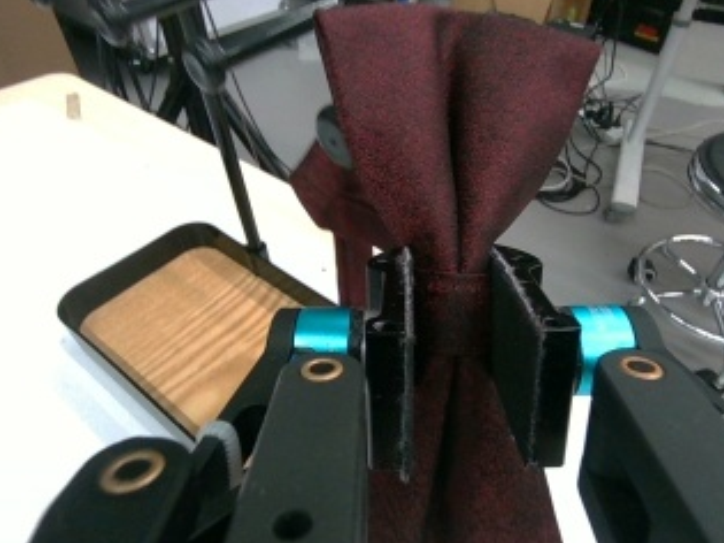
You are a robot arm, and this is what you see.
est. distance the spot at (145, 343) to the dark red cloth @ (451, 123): 228 millimetres
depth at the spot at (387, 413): 82 millimetres
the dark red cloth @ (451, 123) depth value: 112 millimetres
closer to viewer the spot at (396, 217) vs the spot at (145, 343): The spot at (396, 217)
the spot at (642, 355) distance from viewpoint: 69 millimetres
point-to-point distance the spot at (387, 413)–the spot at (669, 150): 1972 millimetres
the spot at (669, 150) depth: 1672 millimetres
